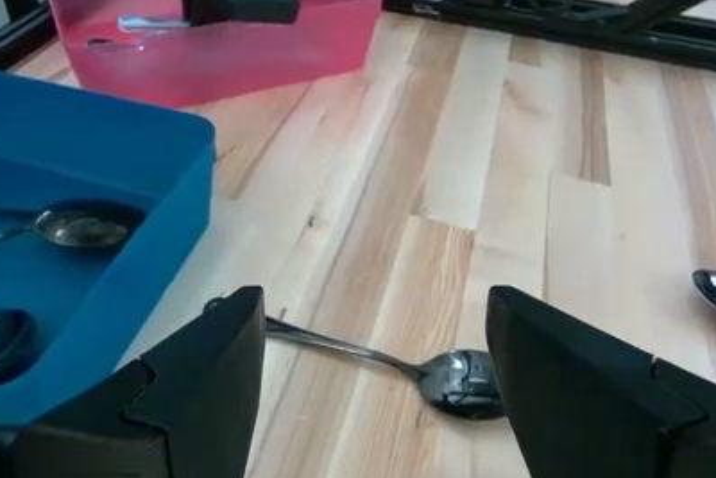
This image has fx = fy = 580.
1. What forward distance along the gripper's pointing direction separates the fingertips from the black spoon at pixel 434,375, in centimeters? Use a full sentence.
Projected onto the approach axis, the distance from the fingertips to the black spoon at pixel 434,375 comes to 15 centimeters.
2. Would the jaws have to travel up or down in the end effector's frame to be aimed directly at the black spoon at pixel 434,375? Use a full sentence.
For pointing at the black spoon at pixel 434,375, the required vertical shift in the gripper's frame is down.
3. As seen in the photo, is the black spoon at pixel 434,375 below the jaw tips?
Yes.
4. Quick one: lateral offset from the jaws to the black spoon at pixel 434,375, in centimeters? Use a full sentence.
The left-right offset of the black spoon at pixel 434,375 with respect to the end effector is 4 centimeters right.
